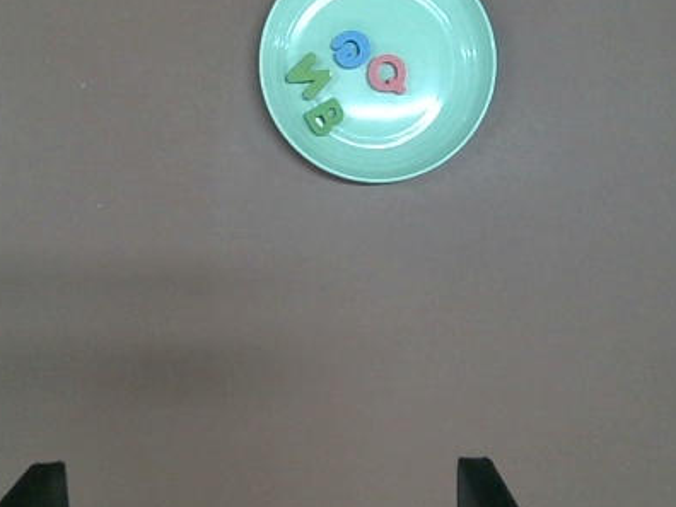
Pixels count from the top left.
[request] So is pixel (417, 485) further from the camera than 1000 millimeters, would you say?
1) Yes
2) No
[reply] 2)
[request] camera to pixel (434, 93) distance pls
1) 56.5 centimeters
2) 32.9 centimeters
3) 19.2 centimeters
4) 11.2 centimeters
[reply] 1)
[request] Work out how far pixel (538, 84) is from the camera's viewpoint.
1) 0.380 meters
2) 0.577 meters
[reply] 2)
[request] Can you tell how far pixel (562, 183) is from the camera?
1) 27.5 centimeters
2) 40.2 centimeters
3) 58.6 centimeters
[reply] 3)
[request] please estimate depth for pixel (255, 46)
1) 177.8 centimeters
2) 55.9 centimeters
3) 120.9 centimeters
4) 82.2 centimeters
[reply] 2)
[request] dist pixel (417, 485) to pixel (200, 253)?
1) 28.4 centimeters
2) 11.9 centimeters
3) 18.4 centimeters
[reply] 1)
